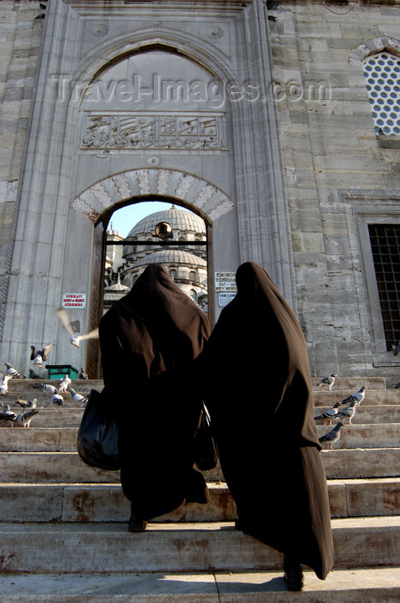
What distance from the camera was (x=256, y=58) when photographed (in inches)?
348

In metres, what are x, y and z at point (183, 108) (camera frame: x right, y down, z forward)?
(-0.30, -3.49, 8.71)

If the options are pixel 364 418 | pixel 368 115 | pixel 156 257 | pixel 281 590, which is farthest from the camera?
pixel 156 257

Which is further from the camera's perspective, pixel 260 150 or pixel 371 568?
pixel 260 150

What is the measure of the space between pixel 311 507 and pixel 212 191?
22.0 ft

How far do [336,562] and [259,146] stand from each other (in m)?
7.18

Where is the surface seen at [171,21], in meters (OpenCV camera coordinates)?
(-0.54, -5.34, 9.16)

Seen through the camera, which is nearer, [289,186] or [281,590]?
[281,590]

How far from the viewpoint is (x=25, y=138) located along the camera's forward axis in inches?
328

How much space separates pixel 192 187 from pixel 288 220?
1742mm

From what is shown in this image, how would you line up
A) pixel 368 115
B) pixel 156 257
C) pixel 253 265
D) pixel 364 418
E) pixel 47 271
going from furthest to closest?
pixel 156 257 → pixel 368 115 → pixel 47 271 → pixel 364 418 → pixel 253 265

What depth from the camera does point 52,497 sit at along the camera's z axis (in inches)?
116

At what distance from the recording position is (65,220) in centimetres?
790

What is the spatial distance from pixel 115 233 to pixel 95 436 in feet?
149

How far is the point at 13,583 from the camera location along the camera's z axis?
223 cm

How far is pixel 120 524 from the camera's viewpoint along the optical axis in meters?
2.83

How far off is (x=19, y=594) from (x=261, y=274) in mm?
1855

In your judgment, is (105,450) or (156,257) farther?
(156,257)

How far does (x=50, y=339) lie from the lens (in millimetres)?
7223

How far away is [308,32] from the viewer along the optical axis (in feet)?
31.6

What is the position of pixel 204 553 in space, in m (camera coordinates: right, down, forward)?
(0.02, 1.28, 2.44)

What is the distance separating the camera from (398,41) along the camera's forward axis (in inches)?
380

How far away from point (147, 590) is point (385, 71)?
10.3m
